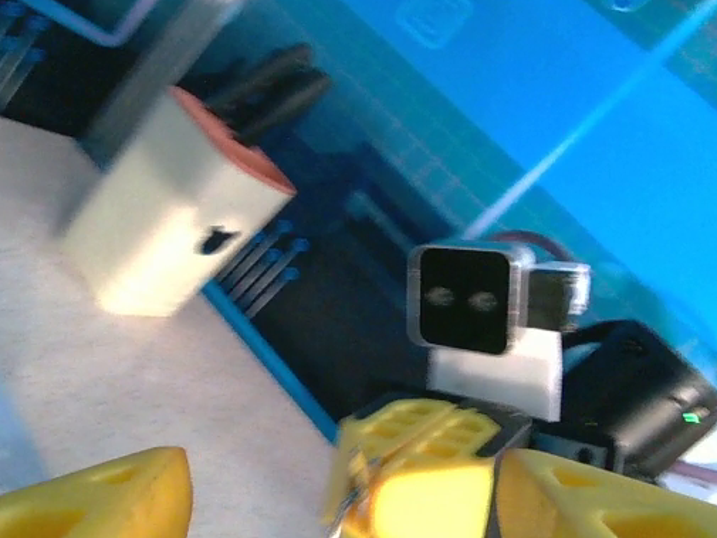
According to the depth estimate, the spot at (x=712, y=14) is 64.3 centimeters from the camera.
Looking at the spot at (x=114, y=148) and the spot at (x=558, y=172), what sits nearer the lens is the spot at (x=558, y=172).
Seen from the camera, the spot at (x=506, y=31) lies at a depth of 70.3 centimeters.
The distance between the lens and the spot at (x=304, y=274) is 77.7 centimeters.
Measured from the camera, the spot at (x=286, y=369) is 77.3 centimeters away.
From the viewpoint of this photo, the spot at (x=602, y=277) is 67.5 centimeters away.
